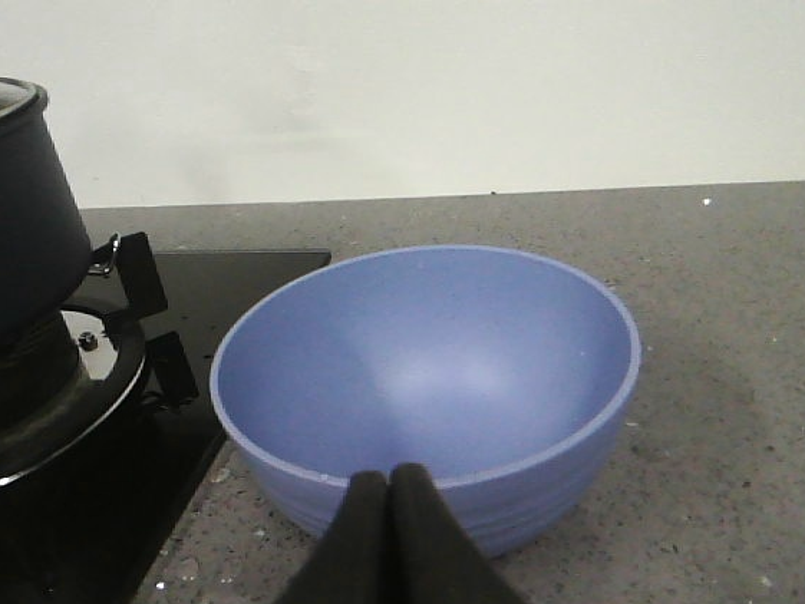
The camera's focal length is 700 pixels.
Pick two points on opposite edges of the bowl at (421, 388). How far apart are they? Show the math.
Real size ≈ 13.5 cm
Opposite edges: (212, 369), (621, 416)
Apparent size = √((621 - 212)² + (416 - 369)²) = 412 px
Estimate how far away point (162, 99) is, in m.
0.565
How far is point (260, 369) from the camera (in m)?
0.273
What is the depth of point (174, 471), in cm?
30.9
